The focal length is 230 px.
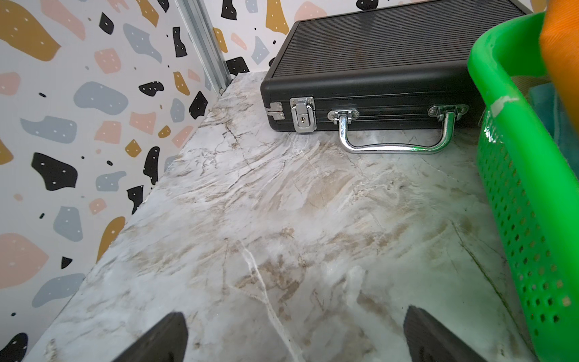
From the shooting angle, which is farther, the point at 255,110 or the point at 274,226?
the point at 255,110

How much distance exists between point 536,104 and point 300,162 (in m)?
0.193

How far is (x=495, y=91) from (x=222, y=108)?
1.168 feet

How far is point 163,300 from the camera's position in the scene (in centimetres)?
19.3

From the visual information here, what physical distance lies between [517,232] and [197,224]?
0.843 feet

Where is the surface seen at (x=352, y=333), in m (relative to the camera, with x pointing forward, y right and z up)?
(0.148, 0.042, -0.096)

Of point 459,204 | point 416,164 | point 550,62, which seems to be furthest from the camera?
point 416,164

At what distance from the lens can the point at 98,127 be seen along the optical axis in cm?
29.0

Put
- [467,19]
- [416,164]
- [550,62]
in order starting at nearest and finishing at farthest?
[550,62], [416,164], [467,19]

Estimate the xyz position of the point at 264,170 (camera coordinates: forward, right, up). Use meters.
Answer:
(0.272, -0.030, 0.011)

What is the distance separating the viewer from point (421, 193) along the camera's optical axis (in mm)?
206

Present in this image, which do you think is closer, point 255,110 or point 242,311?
point 242,311

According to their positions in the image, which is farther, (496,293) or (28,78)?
(28,78)

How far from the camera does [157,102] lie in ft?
1.191

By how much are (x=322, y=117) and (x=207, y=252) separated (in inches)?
7.32

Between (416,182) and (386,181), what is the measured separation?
0.088 ft

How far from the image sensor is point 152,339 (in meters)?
0.075

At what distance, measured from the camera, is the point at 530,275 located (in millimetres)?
119

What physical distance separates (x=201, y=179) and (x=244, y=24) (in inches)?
11.19

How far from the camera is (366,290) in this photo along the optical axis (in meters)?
0.164

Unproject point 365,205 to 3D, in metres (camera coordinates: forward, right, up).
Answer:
(0.210, 0.071, -0.022)

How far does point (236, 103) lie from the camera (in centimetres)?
39.2

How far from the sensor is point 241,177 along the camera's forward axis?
0.893 ft
